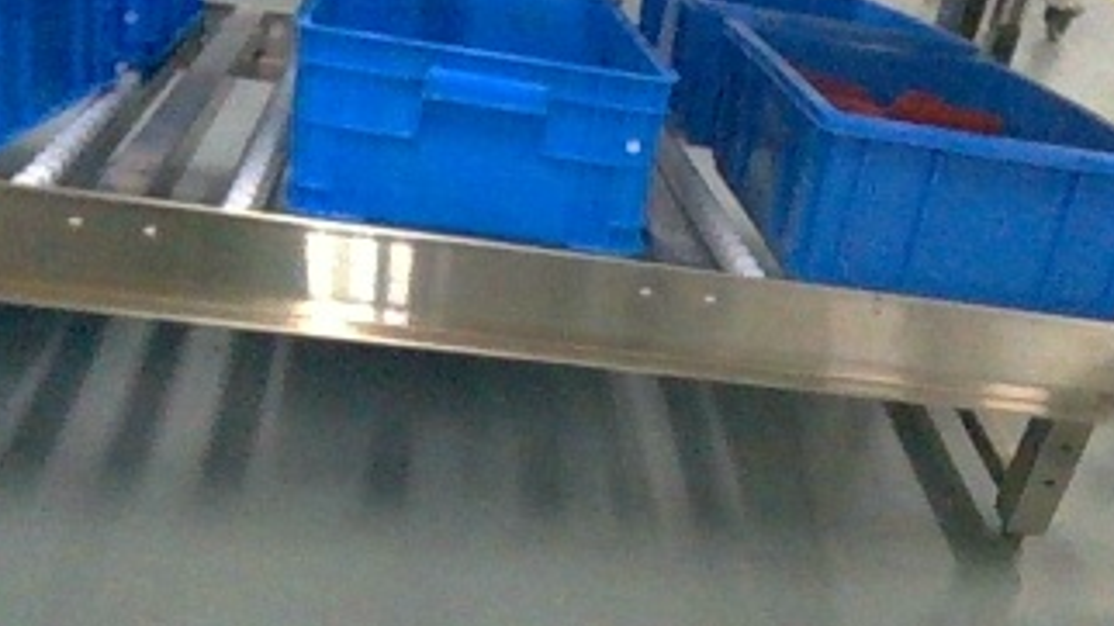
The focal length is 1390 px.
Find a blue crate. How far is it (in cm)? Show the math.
Position in the image: (465, 102)
Edges: (298, 81), (658, 132)
Span in pixels = sqrt((658 - 298)^2 + (132 - 81)^2) = 364 px
Actual span ≈ 31.7 cm
Distance = focal length * actual span / span in pixels = 1390 * 31.7 / 364 = 121.1 cm
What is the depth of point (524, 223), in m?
1.29
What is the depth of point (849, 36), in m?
1.70
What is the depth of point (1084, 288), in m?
1.34
